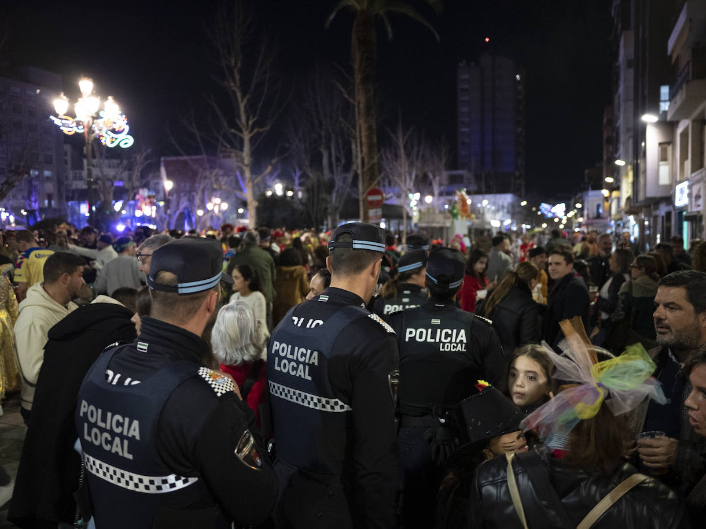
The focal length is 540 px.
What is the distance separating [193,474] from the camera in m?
2.06

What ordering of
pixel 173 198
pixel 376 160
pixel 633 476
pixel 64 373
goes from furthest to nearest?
pixel 173 198
pixel 376 160
pixel 64 373
pixel 633 476

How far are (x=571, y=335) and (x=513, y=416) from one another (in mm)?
685

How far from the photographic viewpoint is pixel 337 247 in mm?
2942

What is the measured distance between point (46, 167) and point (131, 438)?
71.0 meters

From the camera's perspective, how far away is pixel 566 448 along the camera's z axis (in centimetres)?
198

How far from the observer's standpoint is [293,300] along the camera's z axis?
31.9 ft

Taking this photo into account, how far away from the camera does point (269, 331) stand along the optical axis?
9.96m

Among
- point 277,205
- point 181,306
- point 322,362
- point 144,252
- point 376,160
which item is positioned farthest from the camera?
point 277,205

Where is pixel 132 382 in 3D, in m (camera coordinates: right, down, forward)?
(-0.83, 0.45, 2.06)

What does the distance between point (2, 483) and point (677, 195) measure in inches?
1166

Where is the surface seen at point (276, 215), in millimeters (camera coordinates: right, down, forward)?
(-6489, -4115, 45970)

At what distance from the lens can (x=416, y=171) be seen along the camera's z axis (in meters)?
60.9

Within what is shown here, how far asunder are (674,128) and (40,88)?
62.4 metres

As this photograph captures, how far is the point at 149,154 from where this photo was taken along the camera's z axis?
5699 cm

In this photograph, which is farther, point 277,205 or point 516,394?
point 277,205

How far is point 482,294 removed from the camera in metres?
7.98

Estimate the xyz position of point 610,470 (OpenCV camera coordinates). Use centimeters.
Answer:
(91, 73, 190)

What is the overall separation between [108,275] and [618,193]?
6145cm

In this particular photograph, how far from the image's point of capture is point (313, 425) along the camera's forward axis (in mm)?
2703

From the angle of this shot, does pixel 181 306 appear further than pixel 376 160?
No

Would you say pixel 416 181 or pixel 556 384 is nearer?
pixel 556 384

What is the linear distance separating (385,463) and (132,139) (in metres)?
16.2
